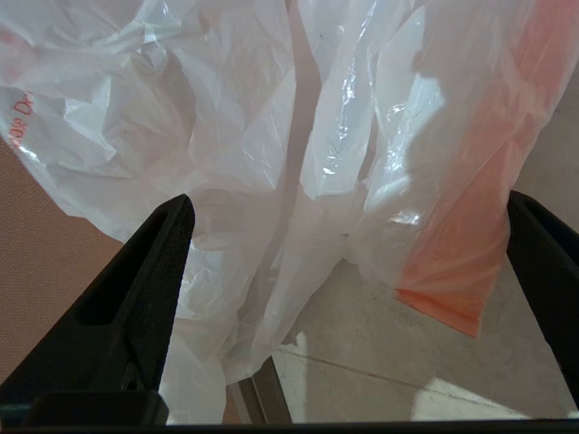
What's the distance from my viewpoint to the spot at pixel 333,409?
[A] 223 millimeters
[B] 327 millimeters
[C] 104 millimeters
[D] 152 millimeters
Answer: [B] 327 millimeters
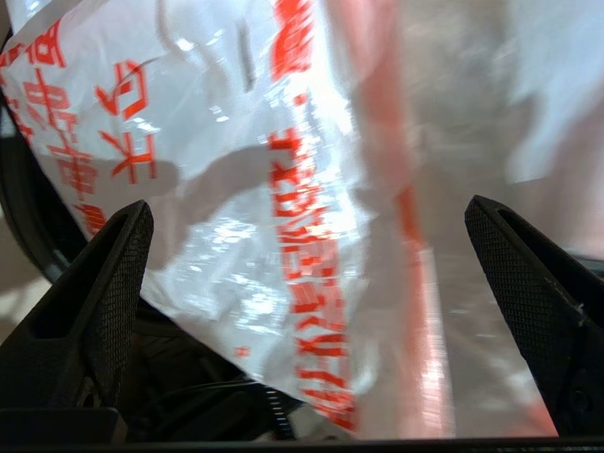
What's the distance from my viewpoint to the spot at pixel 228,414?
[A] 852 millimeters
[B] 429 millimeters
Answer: [B] 429 millimeters
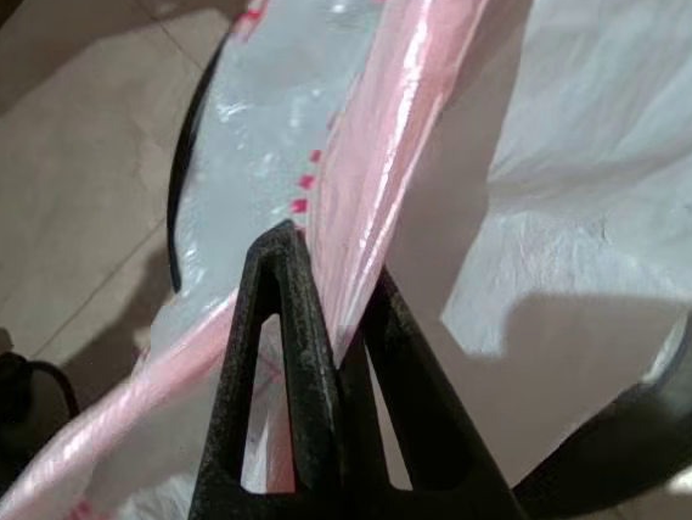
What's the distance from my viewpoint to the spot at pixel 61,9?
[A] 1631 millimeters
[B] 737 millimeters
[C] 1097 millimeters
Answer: [B] 737 millimeters
